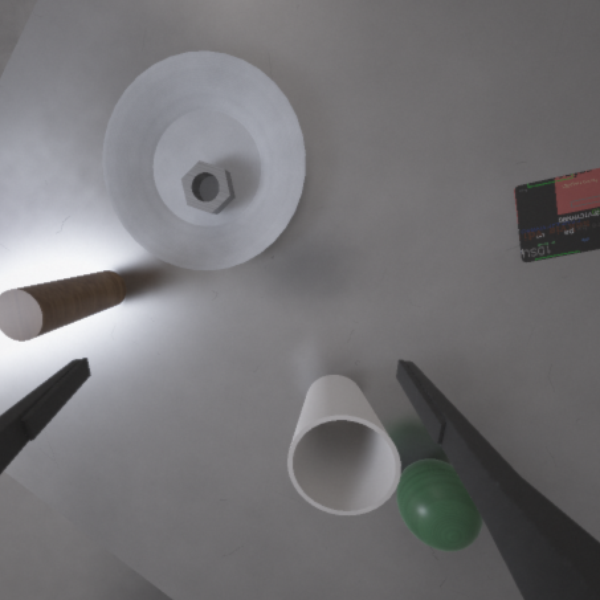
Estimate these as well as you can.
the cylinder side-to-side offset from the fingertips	12.1 cm left
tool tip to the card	25.9 cm
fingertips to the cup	17.7 cm
